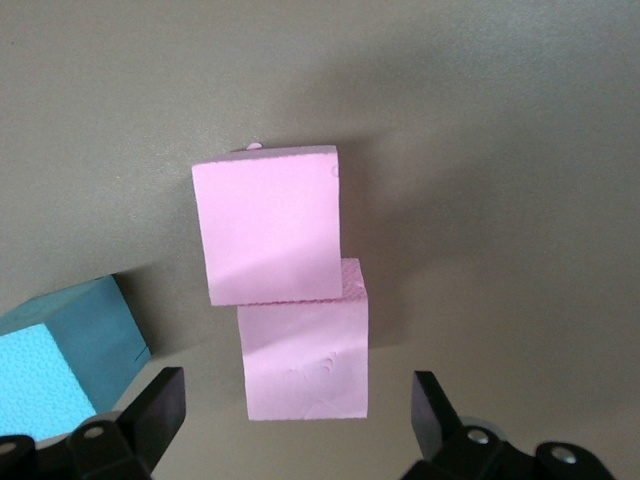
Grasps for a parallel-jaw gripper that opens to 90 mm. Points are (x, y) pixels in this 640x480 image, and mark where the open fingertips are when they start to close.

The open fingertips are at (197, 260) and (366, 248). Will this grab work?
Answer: Yes

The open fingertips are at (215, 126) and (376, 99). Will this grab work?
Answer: No

